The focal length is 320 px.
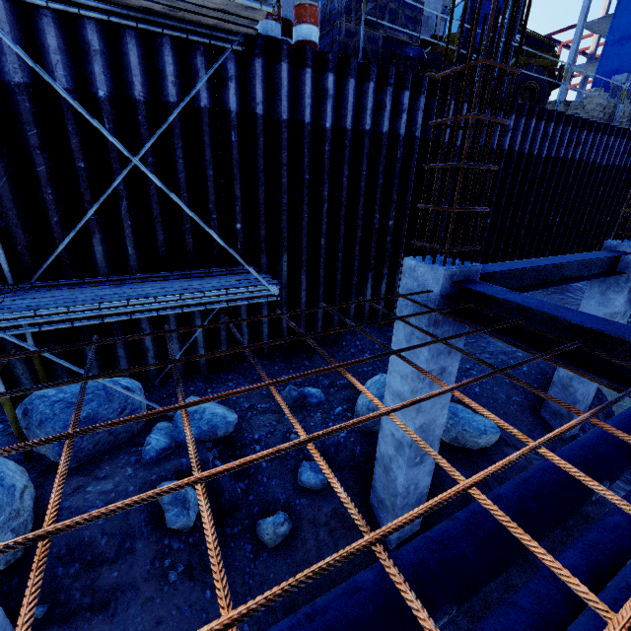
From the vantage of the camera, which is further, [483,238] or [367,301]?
[483,238]

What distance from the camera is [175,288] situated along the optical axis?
535 centimetres

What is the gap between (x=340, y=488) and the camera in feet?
3.85

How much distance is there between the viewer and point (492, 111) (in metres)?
3.12

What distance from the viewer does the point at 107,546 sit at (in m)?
3.92

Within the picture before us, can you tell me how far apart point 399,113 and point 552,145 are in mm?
6498

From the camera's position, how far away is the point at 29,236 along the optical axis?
5066mm

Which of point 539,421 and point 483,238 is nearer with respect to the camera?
point 539,421

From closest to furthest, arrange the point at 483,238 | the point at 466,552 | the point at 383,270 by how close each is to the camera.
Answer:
1. the point at 466,552
2. the point at 383,270
3. the point at 483,238

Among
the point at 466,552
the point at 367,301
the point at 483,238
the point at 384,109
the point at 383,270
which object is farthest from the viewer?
the point at 483,238

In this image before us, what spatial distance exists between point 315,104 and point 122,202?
4.22m

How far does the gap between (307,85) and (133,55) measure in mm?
2979

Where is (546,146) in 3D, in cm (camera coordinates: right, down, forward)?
(737, -539, 1006)

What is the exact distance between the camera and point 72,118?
479 cm

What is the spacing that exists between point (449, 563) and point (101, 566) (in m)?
4.07

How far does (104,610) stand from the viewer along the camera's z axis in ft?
12.2

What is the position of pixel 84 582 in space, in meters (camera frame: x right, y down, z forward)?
(-2.74, 3.16, 3.74)

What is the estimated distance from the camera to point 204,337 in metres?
7.03

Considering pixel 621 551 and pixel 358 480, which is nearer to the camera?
pixel 621 551

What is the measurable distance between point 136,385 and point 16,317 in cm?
190

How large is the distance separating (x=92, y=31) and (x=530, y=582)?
8.87 meters

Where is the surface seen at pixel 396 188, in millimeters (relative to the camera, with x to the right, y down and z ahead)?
(2056, -3203, 7977)

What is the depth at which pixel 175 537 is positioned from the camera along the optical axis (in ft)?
14.0
